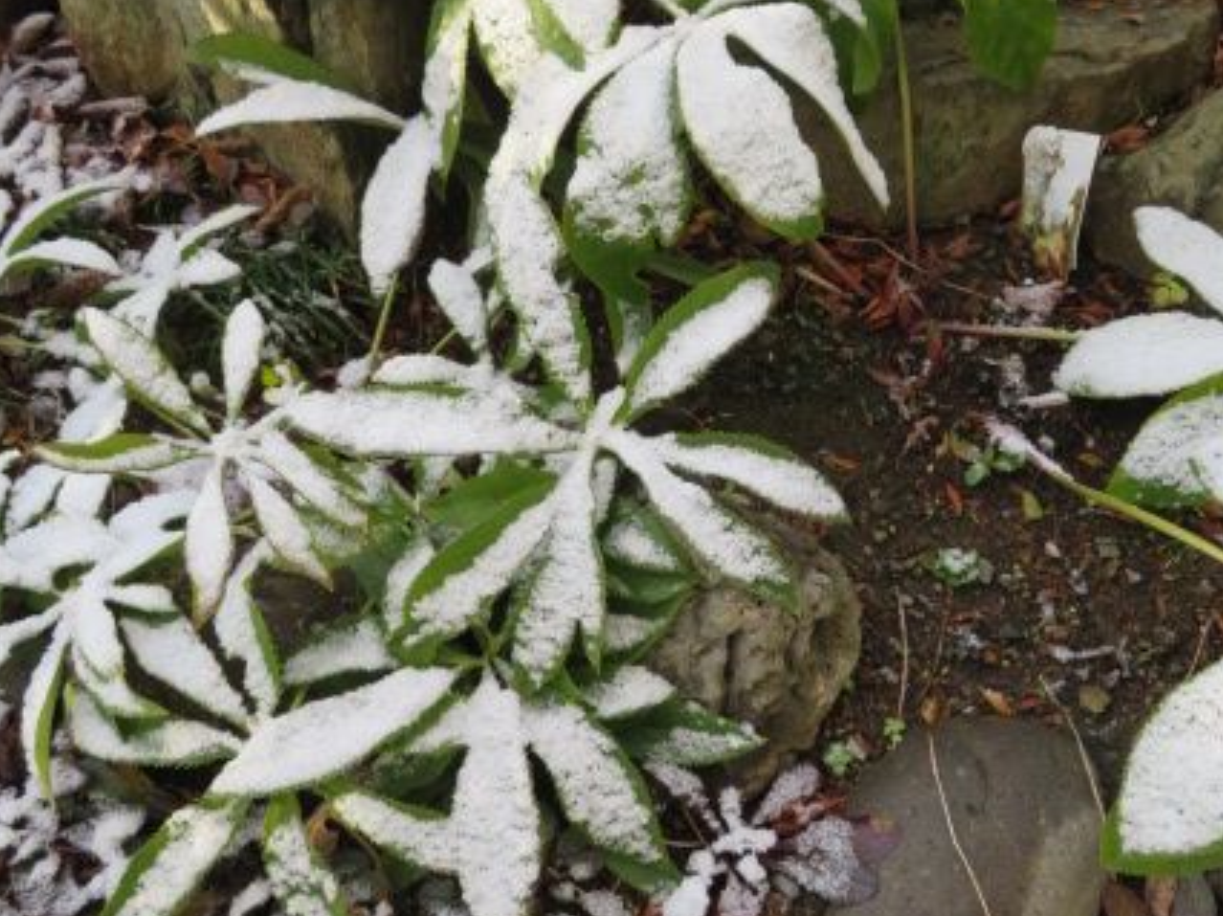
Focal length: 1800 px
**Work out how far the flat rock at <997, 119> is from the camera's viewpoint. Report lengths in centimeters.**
The camera is 128.1 centimeters from the flat rock at <997, 119>.

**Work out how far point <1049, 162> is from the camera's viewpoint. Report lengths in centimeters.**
The camera is 121.3 centimeters from point <1049, 162>.

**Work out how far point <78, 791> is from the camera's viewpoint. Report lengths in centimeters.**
The camera is 108.2 centimeters from point <78, 791>.

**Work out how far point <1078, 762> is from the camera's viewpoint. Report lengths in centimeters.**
The camera is 107.3 centimeters from point <1078, 762>.

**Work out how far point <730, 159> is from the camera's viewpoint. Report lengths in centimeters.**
The camera is 99.1 centimeters from point <730, 159>.

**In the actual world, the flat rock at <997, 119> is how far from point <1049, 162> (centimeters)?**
About 8.3 centimeters, straight-line.

